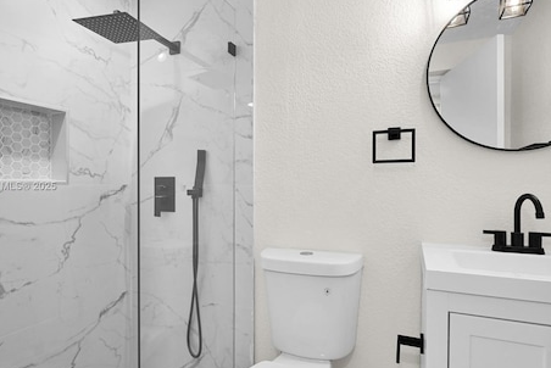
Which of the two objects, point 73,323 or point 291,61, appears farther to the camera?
point 291,61

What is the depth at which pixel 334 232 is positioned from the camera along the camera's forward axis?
163 cm

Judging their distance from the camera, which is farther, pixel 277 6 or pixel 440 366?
pixel 277 6

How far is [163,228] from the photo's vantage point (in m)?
1.42

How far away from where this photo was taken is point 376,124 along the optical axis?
1559 mm

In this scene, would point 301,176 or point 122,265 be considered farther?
point 301,176

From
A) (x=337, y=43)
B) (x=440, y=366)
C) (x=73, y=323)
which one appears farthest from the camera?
(x=337, y=43)

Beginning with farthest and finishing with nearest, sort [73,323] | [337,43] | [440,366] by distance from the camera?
[337,43]
[73,323]
[440,366]

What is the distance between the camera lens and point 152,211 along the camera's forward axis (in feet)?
4.51

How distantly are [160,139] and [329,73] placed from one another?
78 centimetres

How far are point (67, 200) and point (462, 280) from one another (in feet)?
3.99

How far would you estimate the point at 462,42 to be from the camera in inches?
55.5

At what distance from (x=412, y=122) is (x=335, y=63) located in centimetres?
43

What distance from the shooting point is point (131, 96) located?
1.31m

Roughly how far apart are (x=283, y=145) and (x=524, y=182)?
98 centimetres

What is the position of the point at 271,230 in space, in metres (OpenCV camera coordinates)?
(-0.02, 0.22, 1.75)

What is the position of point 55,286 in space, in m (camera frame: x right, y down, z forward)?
(-0.69, 0.33, 1.20)

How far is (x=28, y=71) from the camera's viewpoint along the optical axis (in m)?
1.12

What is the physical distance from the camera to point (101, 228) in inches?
51.7

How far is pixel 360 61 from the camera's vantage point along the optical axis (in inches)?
62.5

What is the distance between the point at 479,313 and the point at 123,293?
3.79 ft

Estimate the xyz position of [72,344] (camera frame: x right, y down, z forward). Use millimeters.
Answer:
(-671, 532, 1253)

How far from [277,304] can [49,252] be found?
838mm
